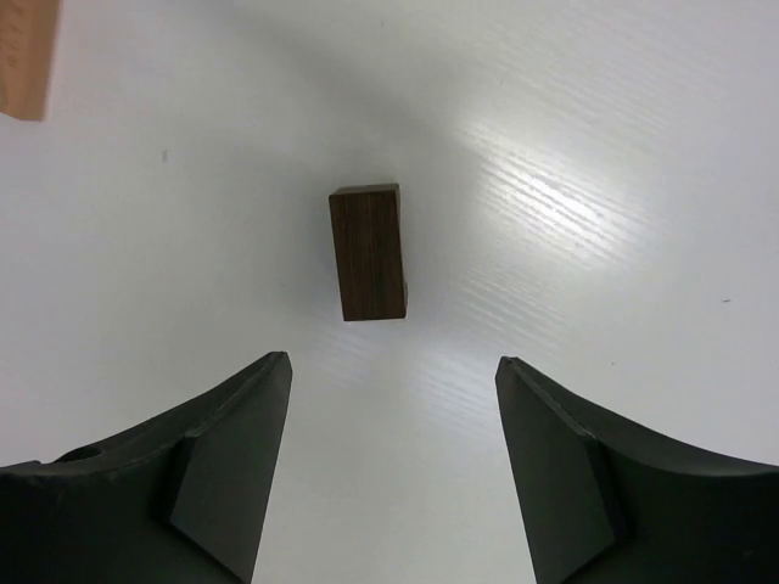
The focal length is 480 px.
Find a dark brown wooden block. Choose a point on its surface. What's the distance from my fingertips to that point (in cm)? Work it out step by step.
Where the fingertips would meet: at (389, 367), depth ≈ 14.9 cm
Dark brown wooden block: at (363, 212), depth ≈ 21.0 cm
Forward = object depth - fingertip depth = 21.0 - 14.9 = 6.1 cm
Right of the fingertips ≈ -1.3 cm
Down from the fingertips ≈ -5.9 cm
Straight-line distance = √(forward² + right² + down²) = √(6.1² + (-1.3)² + (-5.9)²) = 8.6 cm
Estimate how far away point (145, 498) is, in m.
0.065
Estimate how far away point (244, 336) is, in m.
0.265
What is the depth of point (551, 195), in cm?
23.3
